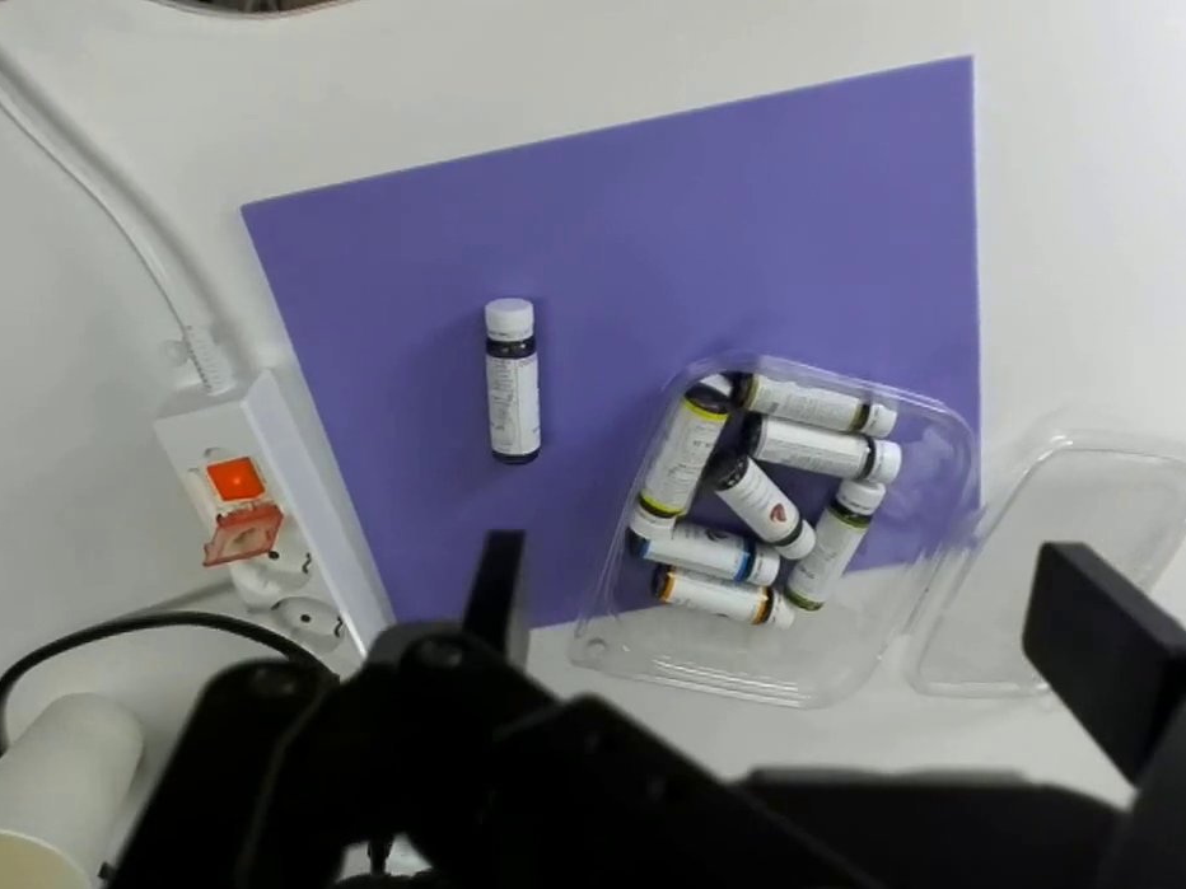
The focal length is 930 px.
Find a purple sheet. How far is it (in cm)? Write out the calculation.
Position in the image: (753, 224)
Edges: (326, 429), (975, 293)
Apparent span = √((975 - 326)² + (429 - 293)²) = 663 px
Physical span ≈ 32.4 cm
Depth = focal length · physical span / apparent span = 930 · 32.4 / 663 = 45.4 cm
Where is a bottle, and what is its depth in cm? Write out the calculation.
Position in the image: (510, 316)
Edges: (509, 298), (516, 463)
Apparent span = √((516 - 509)² + (463 - 298)²) = 165 px
Physical span ≈ 8.1 cm
Depth = focal length · physical span / apparent span = 930 · 8.1 / 165 = 45.7 cm
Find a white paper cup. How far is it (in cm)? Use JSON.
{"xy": [8, 862], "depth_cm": 50.4}
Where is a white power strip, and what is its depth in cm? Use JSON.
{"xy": [302, 574], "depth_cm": 47.2}
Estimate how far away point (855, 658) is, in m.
0.554
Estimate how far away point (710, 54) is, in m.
0.393
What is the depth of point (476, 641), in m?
0.119
